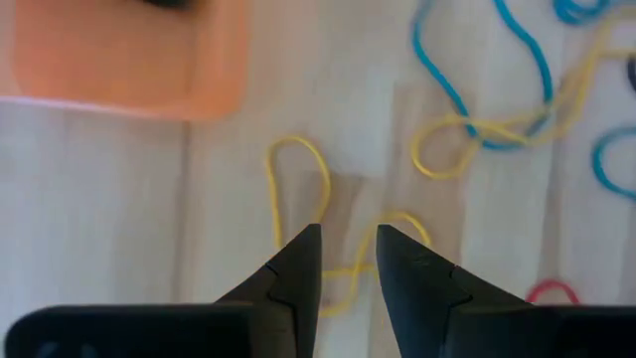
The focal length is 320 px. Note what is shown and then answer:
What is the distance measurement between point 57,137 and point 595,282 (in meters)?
0.28

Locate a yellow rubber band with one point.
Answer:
[298,189]

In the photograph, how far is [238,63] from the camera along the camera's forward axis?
0.513 ft

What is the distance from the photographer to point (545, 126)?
0.544 feet

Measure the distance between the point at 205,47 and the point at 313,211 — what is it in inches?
3.77

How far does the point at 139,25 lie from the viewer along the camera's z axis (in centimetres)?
15.3

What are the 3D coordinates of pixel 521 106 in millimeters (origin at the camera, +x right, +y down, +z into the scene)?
(103, -39, 165)

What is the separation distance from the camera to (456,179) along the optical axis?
165 millimetres

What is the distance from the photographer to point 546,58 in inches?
6.47

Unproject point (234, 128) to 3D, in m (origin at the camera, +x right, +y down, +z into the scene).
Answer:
(-0.043, -0.026, 0.158)

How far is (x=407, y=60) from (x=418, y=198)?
70 mm

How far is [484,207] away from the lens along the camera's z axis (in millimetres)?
166

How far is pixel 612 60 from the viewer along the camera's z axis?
16.6 centimetres

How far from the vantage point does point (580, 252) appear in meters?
0.17

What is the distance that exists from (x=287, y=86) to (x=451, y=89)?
83mm
